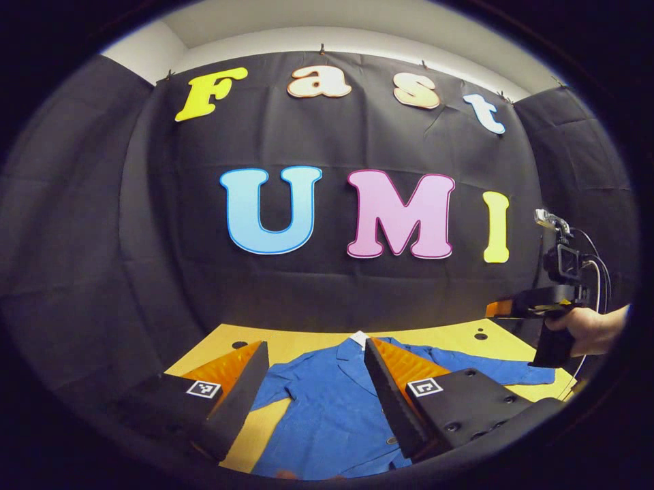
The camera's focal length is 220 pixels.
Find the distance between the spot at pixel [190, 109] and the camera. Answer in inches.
24.1 inches
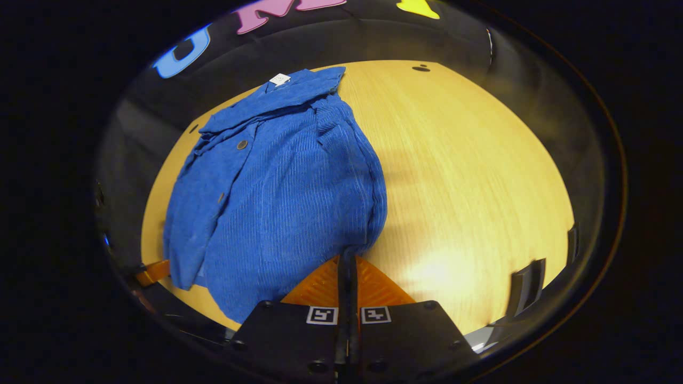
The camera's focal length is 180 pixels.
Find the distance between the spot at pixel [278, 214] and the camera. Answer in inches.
6.5 inches
